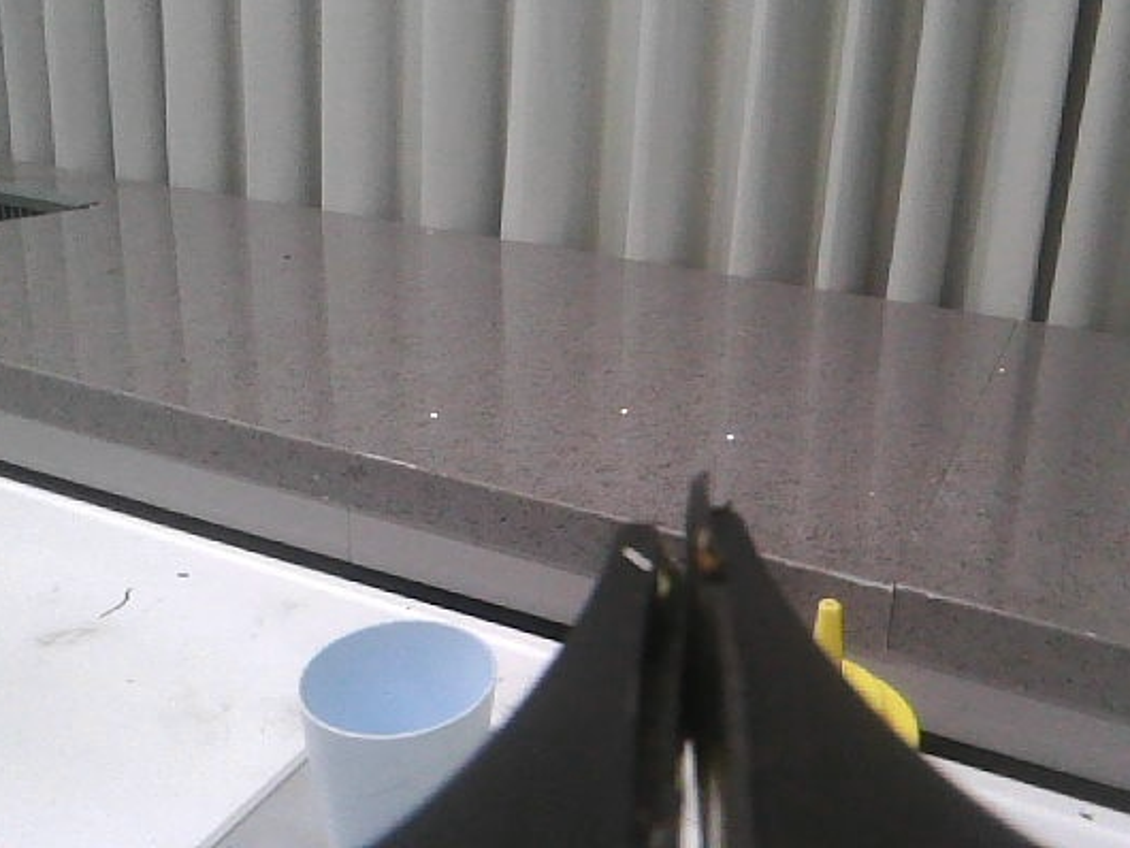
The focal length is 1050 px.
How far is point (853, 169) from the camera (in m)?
1.151
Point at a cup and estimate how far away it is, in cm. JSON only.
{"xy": [397, 697], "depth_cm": 43.5}
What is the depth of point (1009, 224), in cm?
109.6
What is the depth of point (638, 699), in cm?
7.9
